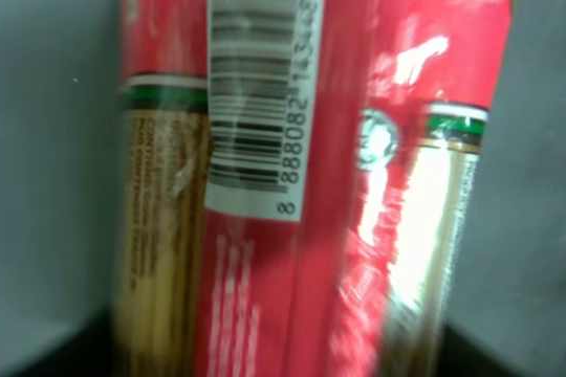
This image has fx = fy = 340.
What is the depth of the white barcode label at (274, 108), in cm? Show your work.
Physical size ≈ 1.7 cm
Edges: (210, 104), (313, 111)
Apparent size = √((313 - 210)² + (111 - 104)²) = 103 px
Depth = focal length · physical size / apparent size = 340 · 1.7 / 103 = 5.6 cm
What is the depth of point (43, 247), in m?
0.096
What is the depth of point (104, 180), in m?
0.094
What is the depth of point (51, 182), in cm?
9.4
